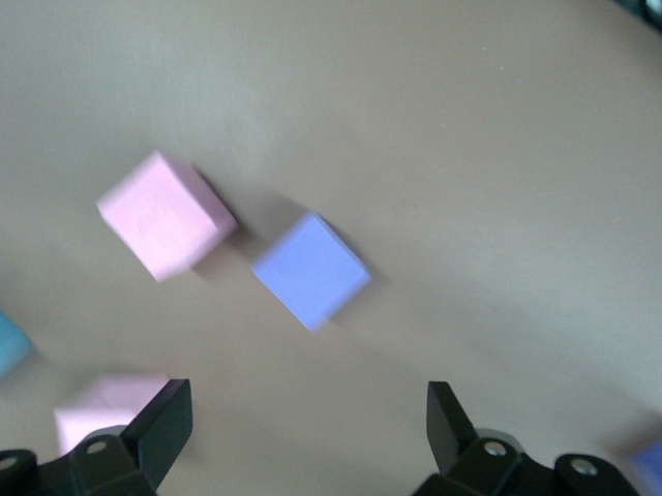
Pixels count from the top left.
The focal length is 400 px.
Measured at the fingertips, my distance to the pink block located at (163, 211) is 18.6 centimetres.
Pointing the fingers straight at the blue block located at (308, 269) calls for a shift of 0.8 centimetres left and 3.9 centimetres up.
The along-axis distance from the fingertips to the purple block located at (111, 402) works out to 14.9 centimetres.
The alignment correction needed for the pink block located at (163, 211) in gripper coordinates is 11.1 centimetres left and 8.1 centimetres up.
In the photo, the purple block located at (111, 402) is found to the left of the gripper.
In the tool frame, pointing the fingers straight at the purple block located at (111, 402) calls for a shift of 16.9 centimetres left and 7.2 centimetres down.
